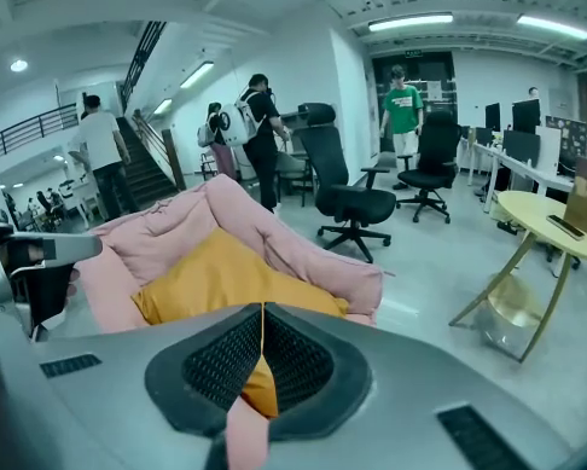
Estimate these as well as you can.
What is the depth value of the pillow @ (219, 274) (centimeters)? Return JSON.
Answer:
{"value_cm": 45.3}
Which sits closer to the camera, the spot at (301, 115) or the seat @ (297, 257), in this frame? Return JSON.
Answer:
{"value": "seat @ (297, 257)"}
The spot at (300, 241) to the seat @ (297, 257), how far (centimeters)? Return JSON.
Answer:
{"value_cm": 6.7}
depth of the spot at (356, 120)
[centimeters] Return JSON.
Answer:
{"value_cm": 250.5}
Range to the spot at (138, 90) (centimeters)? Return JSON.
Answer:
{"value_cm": 248.1}
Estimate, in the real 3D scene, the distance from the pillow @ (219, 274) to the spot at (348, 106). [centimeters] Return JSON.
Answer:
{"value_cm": 275.2}
